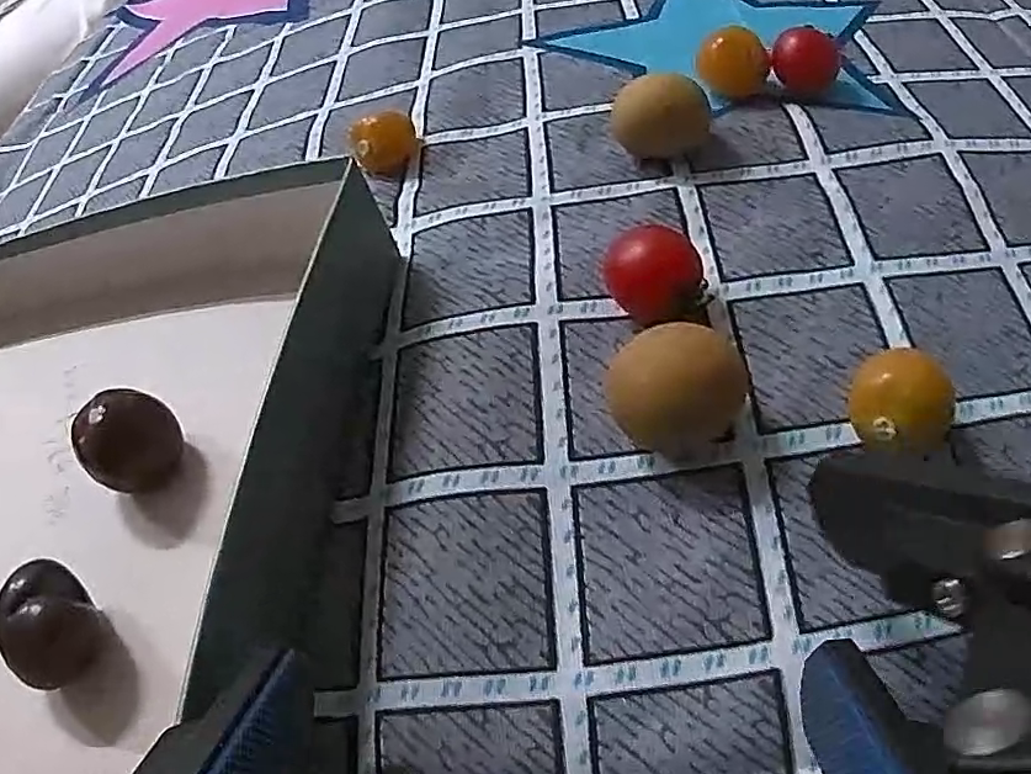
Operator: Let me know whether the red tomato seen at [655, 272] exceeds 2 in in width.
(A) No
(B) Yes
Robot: A
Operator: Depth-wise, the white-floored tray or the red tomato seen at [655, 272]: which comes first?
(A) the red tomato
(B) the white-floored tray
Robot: A
